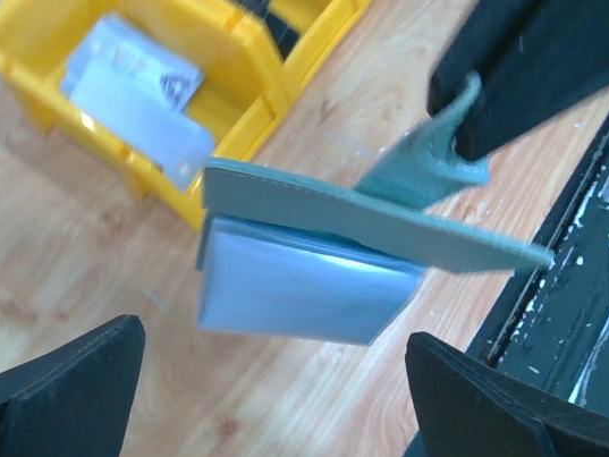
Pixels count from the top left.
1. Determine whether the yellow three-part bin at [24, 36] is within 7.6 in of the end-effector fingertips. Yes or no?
no
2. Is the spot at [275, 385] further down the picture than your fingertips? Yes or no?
yes
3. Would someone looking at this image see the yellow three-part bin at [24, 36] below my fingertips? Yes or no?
no
